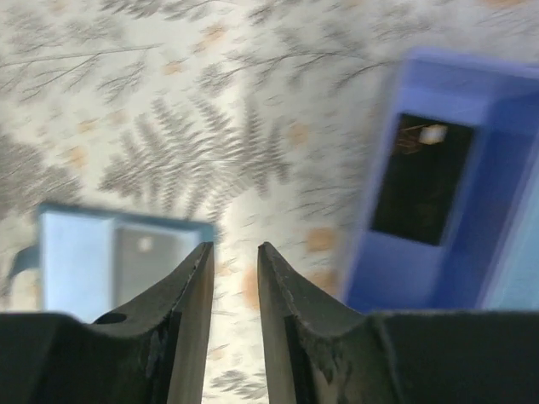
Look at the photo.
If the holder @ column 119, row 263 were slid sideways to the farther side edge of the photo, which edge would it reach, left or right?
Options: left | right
right
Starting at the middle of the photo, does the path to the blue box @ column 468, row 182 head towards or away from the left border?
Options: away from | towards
away from
